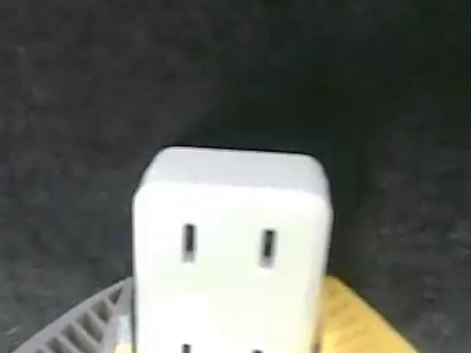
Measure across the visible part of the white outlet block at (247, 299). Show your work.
Actual span ≈ 3.0 cm
Opposite edges: (136, 293), (317, 304)
Span in the image = √((317 − 136)² + (304 − 293)²) = 181 px
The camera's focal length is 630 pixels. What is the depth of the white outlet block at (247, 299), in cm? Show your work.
Distance = focal length × actual span / span in the image = 630 × 3.0 / 181 = 10.4 cm
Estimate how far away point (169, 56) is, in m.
0.112
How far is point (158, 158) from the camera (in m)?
0.107
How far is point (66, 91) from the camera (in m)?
0.118
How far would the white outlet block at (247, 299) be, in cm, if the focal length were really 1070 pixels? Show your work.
Distance = focal length × actual span / span in the image = 1070 × 3.0 / 181 = 17.7 cm
